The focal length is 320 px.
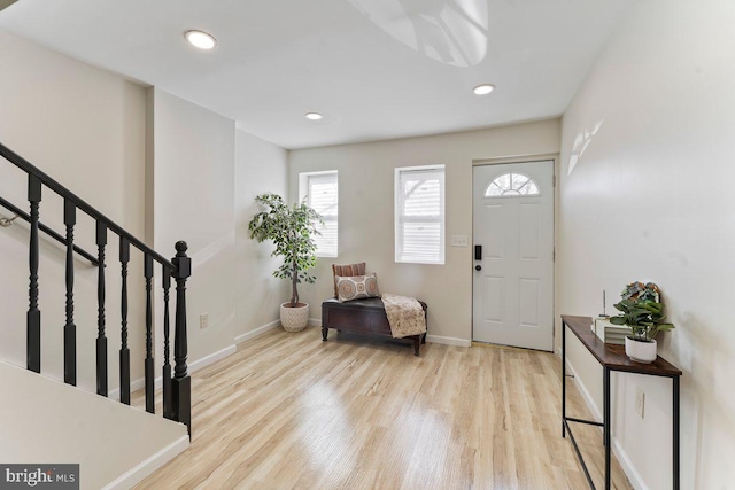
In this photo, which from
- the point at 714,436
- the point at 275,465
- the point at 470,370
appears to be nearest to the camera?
the point at 714,436

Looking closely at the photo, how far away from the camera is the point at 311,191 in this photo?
444cm

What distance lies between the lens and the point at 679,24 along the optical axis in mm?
1229

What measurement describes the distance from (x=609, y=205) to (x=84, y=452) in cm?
299

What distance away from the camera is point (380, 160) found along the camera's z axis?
3.93 metres

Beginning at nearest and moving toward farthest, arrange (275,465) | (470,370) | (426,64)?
1. (275,465)
2. (426,64)
3. (470,370)

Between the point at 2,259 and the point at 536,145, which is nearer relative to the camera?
the point at 2,259

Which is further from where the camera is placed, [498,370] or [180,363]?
[498,370]

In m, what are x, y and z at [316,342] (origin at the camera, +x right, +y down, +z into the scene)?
(-0.59, 1.13, 3.66)

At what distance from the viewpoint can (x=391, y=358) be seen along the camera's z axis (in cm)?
323

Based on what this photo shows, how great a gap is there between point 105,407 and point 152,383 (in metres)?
0.26

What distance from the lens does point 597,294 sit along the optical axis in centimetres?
209

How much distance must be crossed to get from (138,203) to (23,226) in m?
0.70

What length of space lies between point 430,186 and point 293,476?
123 inches

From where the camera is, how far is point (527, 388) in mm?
2604

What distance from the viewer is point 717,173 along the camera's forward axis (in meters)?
1.04

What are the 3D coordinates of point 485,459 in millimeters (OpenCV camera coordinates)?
(661, 1205, 1774)

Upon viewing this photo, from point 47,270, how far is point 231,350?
1.68m

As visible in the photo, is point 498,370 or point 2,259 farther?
point 498,370

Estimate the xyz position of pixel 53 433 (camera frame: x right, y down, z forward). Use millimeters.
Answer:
(-1321, 792, 1330)

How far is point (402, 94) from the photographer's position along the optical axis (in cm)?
264

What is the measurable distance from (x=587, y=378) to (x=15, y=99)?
13.8 feet

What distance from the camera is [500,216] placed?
3.50 m
